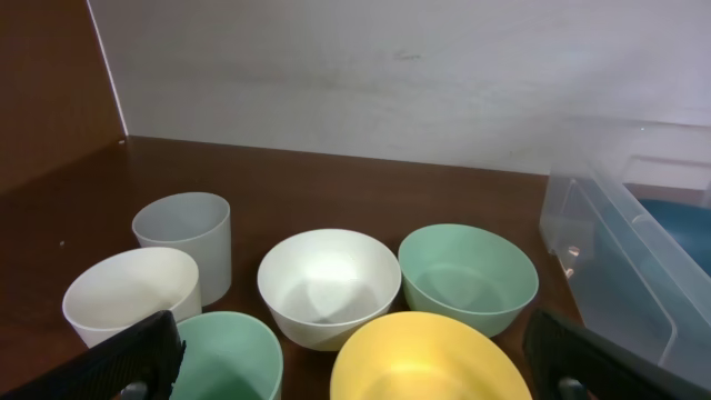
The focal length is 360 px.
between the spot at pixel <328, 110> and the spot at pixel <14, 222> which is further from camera The spot at pixel <328, 110>.
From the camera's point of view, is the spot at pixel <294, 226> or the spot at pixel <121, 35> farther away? The spot at pixel <121, 35>.
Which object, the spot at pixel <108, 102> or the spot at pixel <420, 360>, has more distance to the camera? The spot at pixel <108, 102>.
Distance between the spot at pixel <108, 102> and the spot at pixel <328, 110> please 0.403 meters.
